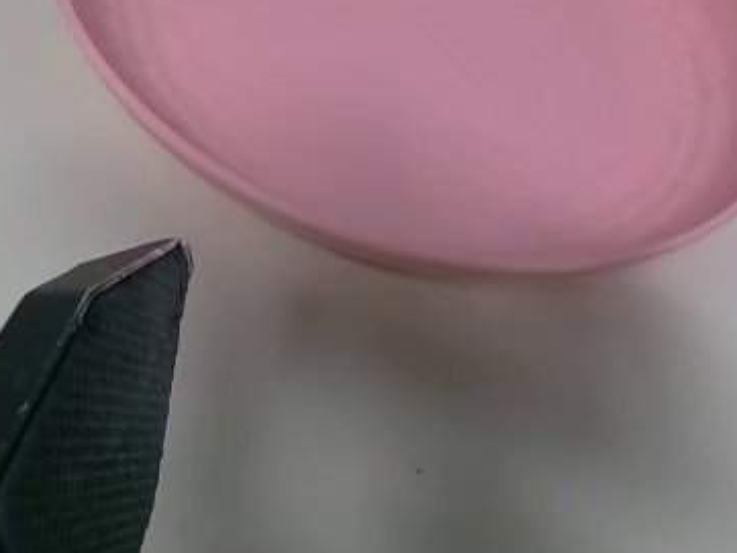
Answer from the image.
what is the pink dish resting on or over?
The pink dish is over a pale, whitish surface.
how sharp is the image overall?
a bit soft and blurry
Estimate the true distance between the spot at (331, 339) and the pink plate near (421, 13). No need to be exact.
11 cm.
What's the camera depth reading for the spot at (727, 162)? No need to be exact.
20 cm.
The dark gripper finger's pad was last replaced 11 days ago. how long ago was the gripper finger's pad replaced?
11 days ago
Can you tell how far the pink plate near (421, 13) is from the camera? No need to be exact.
22 cm.
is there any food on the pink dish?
no
